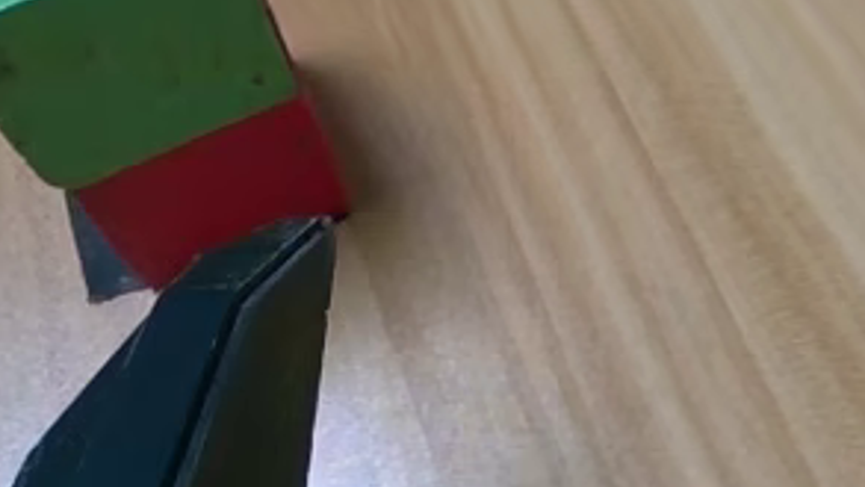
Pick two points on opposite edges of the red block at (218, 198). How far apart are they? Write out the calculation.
Physical size ≈ 3.9 cm
Edges: (109, 243), (330, 152)
Size in pixels = √((330 - 109)² + (243 - 152)²) = 239 px
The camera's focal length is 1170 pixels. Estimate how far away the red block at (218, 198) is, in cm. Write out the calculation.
Distance from the camera = focal length × physical size / size in pixels = 1170 × 3.9 / 239 = 19.1 cm
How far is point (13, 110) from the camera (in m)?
0.156
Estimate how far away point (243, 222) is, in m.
0.202
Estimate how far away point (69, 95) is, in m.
0.158
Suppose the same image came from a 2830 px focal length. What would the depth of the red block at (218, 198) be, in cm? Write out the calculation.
Distance from the camera = focal length × physical size / size in pixels = 2830 × 3.9 / 239 = 46.2 cm
